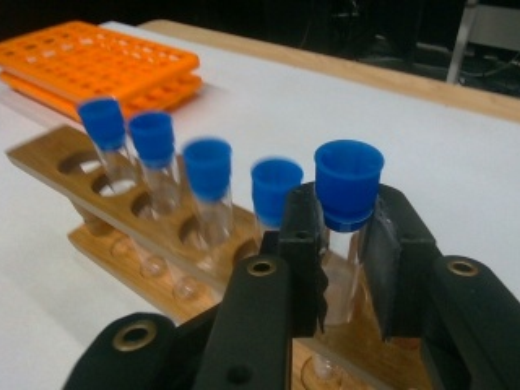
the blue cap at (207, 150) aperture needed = 0.014 meters
